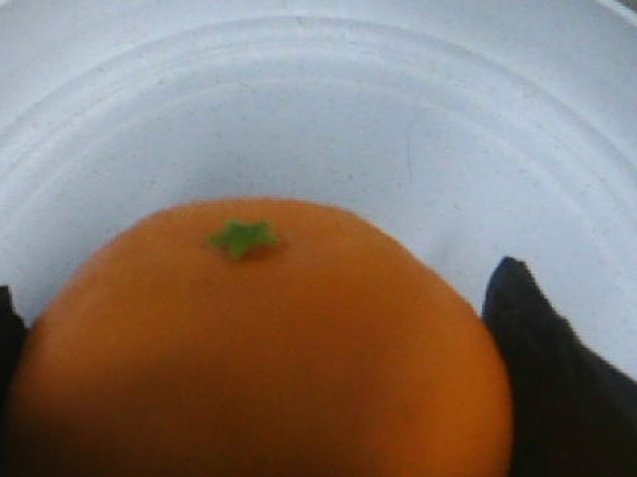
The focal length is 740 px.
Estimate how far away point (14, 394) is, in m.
0.09
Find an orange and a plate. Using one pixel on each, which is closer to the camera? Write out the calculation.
Orange: at (283, 412), depth ≈ 7.9 cm
Plate: at (412, 75), depth ≈ 18.6 cm
Depths: 7.9 < 18.6
Answer: orange
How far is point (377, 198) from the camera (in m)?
0.18
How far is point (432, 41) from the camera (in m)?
0.18
